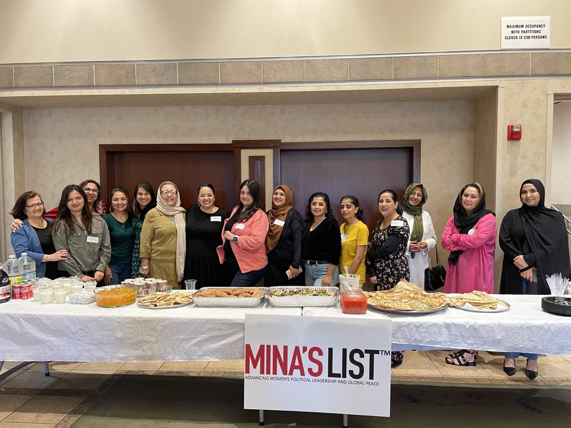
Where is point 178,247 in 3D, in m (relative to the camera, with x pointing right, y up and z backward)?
(-0.97, -0.30, -3.40)

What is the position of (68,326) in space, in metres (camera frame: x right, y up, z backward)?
(-1.24, -0.65, -2.13)

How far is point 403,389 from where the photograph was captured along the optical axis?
101 inches

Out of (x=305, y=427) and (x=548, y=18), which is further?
(x=548, y=18)

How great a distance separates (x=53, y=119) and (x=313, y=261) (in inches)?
135

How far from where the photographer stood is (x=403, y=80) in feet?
11.7

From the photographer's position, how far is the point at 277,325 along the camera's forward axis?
6.54 ft

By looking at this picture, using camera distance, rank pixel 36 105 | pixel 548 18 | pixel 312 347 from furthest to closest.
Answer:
1. pixel 36 105
2. pixel 548 18
3. pixel 312 347

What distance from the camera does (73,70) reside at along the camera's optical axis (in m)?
3.76

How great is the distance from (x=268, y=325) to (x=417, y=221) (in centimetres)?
190

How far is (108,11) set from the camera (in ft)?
12.2

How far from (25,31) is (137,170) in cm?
173

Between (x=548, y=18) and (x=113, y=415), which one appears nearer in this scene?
(x=113, y=415)

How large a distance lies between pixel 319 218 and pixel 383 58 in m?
1.68

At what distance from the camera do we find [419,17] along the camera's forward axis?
354 cm

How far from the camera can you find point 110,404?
241cm

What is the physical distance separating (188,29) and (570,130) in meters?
6.61

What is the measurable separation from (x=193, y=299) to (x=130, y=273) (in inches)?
58.6

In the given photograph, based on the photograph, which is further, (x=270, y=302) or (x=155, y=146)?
(x=155, y=146)

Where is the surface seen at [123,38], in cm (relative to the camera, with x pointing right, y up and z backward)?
(-162, 176, -373)

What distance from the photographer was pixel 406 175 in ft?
13.8

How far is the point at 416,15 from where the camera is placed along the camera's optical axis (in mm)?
3543

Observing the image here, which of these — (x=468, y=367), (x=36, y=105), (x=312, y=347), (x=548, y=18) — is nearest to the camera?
(x=312, y=347)
